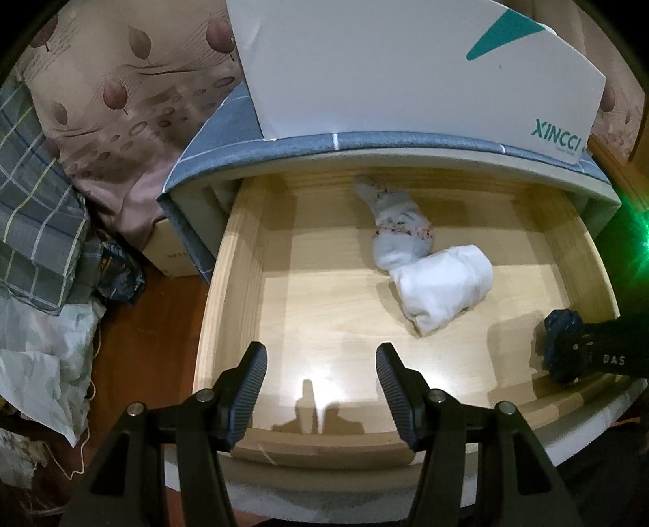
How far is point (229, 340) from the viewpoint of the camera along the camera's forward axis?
0.178 metres

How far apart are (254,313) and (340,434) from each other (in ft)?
0.446

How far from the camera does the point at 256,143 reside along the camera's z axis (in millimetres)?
149

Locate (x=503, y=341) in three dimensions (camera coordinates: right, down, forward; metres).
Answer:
(0.186, 0.063, 0.199)

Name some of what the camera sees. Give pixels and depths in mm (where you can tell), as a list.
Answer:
- leaf-print bed cover [114,101]
- rolled white garment [444,286]: 194 mm
- open wooden drawer [243,260]: 216 mm
- cardboard box [170,251]: 559 mm
- white XINCCI box [406,69]
- pale patterned roll [400,227]: 232 mm

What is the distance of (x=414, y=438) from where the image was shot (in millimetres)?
63

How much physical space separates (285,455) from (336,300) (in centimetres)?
15.4

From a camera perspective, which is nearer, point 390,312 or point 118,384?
point 390,312

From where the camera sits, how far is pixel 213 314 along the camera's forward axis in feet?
0.553

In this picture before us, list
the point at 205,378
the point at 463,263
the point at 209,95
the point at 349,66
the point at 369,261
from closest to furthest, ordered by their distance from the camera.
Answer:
the point at 349,66 → the point at 205,378 → the point at 463,263 → the point at 369,261 → the point at 209,95

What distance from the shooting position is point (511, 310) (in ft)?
0.696

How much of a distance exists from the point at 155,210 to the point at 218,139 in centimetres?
41.2

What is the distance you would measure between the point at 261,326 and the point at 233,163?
153mm

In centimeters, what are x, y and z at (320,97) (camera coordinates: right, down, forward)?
(0.0, -11.3, 12.4)

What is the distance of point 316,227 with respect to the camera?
0.944 feet

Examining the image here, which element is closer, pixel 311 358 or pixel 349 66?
pixel 349 66

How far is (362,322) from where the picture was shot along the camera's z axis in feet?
0.753

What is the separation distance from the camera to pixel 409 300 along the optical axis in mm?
204
